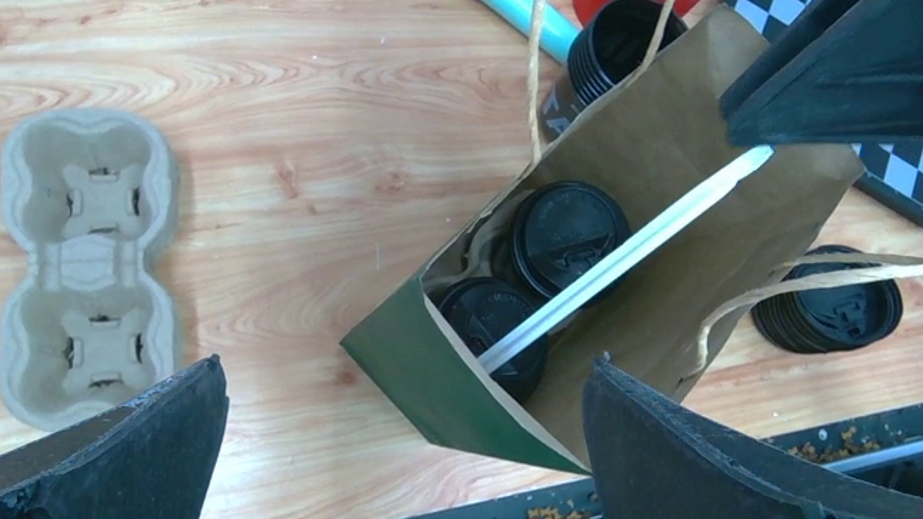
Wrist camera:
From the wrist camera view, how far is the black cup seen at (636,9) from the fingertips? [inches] That's about 17.3 inches.
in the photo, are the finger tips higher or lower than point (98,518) In the photo, the finger tips appear higher than point (98,518).
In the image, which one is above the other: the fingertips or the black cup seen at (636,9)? In the image, the black cup seen at (636,9) is above the fingertips.
